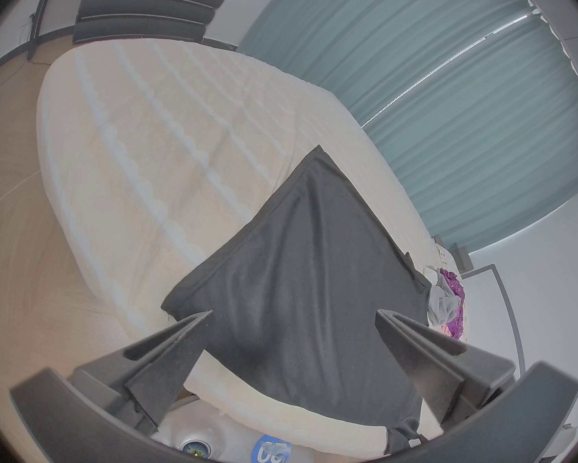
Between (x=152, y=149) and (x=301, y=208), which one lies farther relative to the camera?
(x=301, y=208)

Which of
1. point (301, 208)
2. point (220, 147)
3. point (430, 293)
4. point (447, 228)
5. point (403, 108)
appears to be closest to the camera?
point (220, 147)

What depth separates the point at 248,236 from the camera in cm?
19.2

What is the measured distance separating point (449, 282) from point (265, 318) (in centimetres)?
83.8

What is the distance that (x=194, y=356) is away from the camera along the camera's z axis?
7.3 centimetres

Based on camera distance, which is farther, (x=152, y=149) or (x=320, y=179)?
(x=320, y=179)

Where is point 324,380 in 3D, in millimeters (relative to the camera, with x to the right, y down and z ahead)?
(42, 180, 175)

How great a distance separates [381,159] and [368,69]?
33.99 inches

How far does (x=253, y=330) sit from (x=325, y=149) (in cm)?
43.3

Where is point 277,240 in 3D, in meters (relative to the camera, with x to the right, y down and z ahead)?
(-0.014, 0.010, 0.215)

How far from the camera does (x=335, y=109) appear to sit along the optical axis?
83.2cm

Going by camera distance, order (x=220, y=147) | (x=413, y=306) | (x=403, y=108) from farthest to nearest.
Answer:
(x=403, y=108) > (x=413, y=306) > (x=220, y=147)

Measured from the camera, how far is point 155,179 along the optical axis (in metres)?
0.152

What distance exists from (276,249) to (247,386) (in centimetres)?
14.7

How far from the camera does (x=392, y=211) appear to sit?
0.630 meters

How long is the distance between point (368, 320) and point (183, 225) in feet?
0.992

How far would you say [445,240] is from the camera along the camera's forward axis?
59.32 inches

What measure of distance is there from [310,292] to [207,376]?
0.145 meters

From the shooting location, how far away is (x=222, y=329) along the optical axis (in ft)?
0.459

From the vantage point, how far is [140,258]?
4.90 inches

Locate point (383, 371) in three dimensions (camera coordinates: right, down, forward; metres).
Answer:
(0.167, 0.251, 0.243)

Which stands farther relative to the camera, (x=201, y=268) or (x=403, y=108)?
(x=403, y=108)

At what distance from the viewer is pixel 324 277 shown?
241 millimetres
